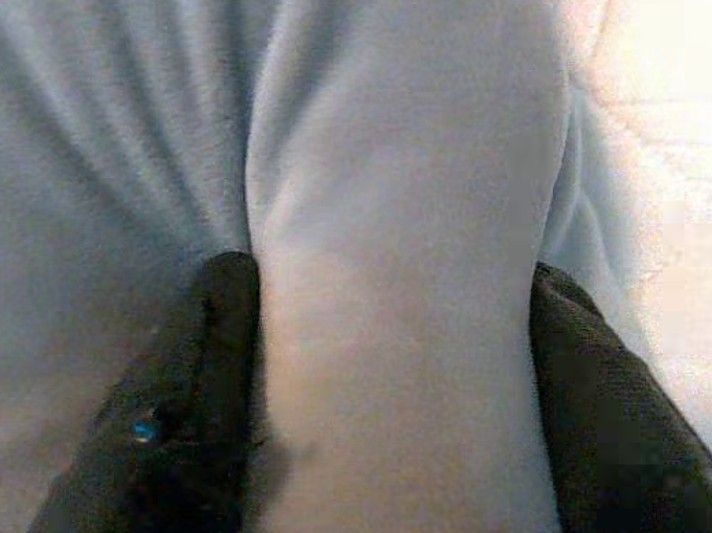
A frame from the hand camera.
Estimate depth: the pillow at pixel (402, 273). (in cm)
around 7.9 centimeters
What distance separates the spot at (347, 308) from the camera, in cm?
around 7.9 centimeters
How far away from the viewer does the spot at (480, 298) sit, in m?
around 0.081 meters
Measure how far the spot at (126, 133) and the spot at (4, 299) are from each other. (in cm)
around 3.2 centimeters
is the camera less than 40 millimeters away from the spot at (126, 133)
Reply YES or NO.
NO
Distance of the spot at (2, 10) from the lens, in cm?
around 8.0 centimeters
